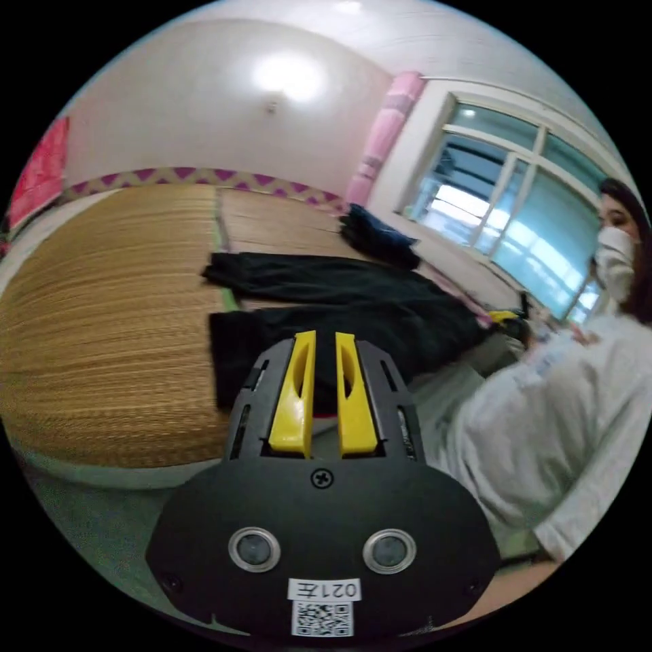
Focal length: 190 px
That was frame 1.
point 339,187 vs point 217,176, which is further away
Point 339,187.

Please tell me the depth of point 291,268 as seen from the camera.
Approximately 477 mm.

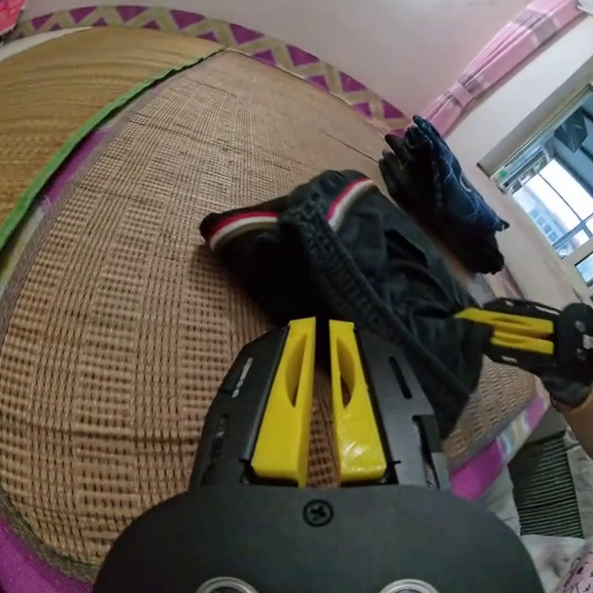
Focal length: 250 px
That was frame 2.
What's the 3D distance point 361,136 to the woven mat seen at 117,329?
Approximately 1143 mm.

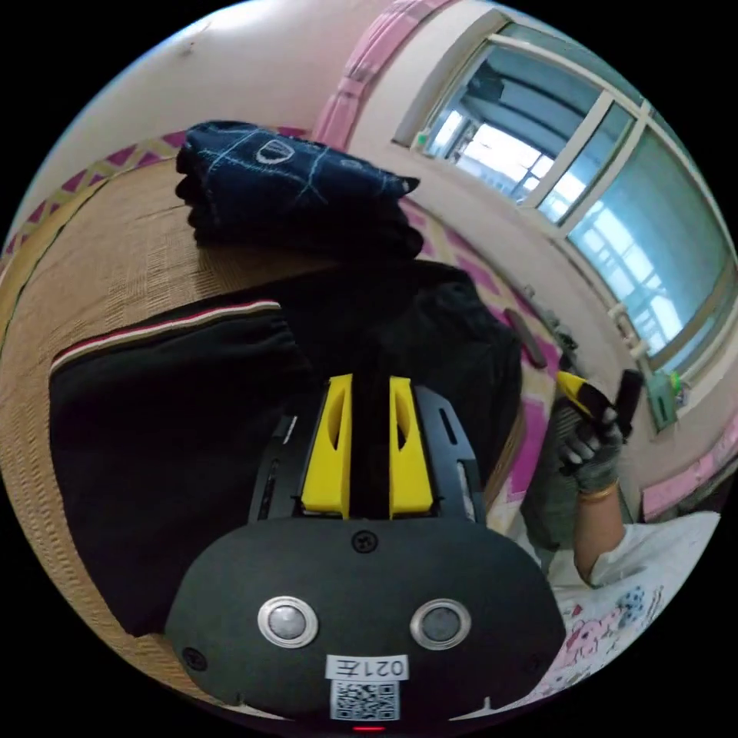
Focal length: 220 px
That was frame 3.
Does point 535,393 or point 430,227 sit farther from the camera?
Point 430,227.

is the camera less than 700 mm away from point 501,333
Yes.

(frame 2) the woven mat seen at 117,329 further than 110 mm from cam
Yes.

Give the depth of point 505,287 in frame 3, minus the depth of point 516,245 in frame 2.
-333 mm.

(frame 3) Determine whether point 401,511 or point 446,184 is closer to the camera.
Point 401,511.

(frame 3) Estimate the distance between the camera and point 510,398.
Approximately 294 mm.

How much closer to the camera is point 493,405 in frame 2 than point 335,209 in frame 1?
2014 mm.

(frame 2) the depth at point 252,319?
Approximately 221 mm.

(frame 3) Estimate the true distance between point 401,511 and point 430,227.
Approximately 1024 mm.

